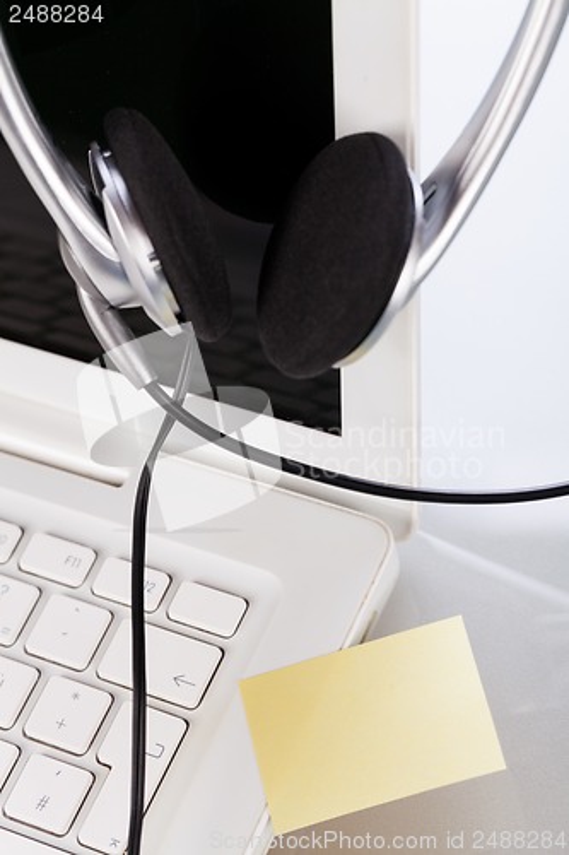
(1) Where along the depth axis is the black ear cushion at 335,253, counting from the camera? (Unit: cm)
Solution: 37.7
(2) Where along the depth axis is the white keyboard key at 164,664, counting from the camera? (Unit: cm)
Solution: 42.8
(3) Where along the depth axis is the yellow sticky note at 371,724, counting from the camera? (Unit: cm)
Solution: 43.4
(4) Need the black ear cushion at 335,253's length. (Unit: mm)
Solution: 49
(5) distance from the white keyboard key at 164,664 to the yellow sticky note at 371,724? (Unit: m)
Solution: 0.047
